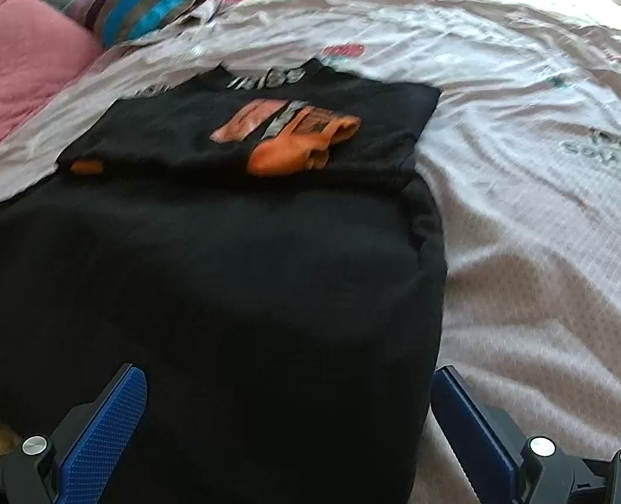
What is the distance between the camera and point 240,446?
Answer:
About 5.0 in.
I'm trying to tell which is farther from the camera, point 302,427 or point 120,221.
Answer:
Point 120,221, I'd say.
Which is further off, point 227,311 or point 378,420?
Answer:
Point 227,311 is the more distant one.
